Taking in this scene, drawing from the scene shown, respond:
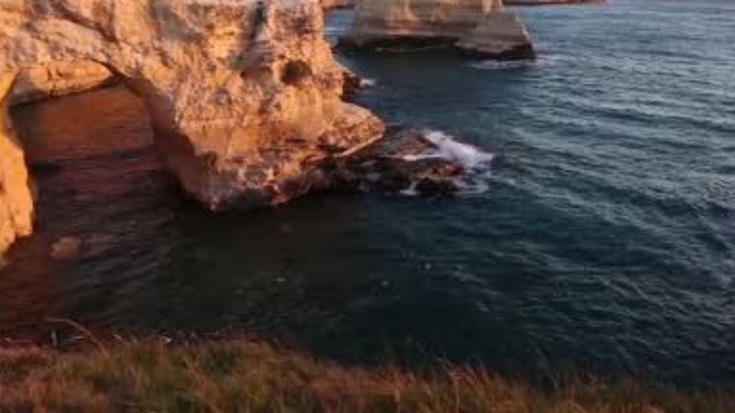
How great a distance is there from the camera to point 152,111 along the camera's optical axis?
80.5 feet

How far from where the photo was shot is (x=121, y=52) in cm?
2161

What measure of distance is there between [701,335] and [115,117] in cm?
3182

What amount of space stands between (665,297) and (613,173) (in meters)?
10.7

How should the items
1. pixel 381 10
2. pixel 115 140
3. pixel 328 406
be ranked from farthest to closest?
1. pixel 381 10
2. pixel 115 140
3. pixel 328 406

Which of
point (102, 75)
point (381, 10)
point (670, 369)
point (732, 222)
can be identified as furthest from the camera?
point (381, 10)

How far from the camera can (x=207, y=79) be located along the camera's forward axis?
23.2 metres

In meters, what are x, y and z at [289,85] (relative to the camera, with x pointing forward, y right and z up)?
(25.51, -3.07, 4.90)

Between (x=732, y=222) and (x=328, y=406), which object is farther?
(x=732, y=222)

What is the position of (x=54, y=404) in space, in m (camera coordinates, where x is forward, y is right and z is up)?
(6.27, -2.96, -1.88)

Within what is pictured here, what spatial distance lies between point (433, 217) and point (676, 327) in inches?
370

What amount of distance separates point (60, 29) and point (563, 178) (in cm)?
1930

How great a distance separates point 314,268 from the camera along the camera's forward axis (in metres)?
19.3

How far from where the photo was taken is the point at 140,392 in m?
6.41

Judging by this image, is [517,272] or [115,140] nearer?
[517,272]

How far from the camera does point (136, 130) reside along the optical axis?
33.5 metres

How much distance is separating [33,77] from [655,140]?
1435 inches

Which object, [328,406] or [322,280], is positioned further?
[322,280]

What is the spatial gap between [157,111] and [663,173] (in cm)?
2081

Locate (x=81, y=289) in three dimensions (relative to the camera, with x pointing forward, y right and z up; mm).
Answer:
(18020, -7836, -2283)

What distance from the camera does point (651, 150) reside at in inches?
1160

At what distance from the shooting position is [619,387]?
7.59 meters

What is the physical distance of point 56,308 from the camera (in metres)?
17.1
